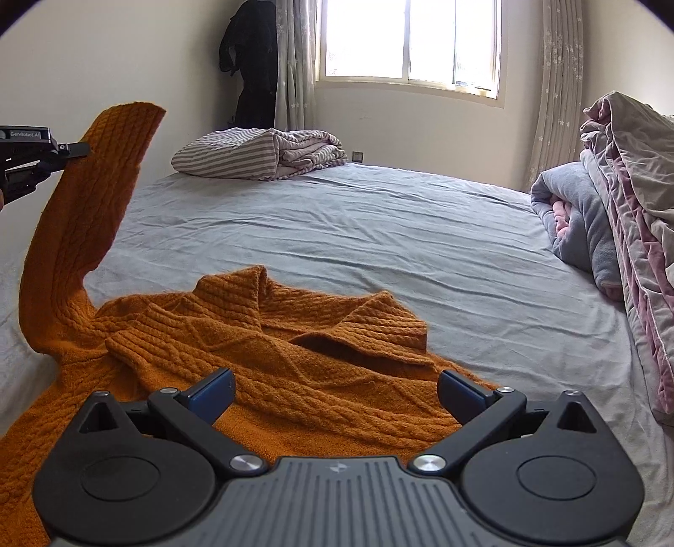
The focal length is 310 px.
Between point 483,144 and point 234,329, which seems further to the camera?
point 483,144

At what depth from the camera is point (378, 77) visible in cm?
192.1

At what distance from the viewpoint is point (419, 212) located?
2.565 feet

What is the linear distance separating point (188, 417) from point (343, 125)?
7.989ft

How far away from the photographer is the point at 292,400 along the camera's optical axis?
262 millimetres

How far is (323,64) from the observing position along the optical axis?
1950 mm

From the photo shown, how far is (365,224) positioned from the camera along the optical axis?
2.262ft

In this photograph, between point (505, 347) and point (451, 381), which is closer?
point (451, 381)

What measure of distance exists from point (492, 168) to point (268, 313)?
2171 mm

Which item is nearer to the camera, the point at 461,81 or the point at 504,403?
the point at 504,403

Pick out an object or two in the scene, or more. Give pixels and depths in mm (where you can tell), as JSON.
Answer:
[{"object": "sweater", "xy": [269, 358], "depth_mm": 296}, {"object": "window", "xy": [408, 40]}, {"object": "bed", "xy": [379, 235], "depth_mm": 645}]

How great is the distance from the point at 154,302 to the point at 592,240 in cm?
86.0

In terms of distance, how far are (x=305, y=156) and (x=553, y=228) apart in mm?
881

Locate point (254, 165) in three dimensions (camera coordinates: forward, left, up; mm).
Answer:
(968, 291, 445)

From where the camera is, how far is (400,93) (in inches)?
74.14

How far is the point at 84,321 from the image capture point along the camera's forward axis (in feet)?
1.100

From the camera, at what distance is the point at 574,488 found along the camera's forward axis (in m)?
0.039

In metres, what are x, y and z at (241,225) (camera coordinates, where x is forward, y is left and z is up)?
(0.670, 0.223, 0.161)
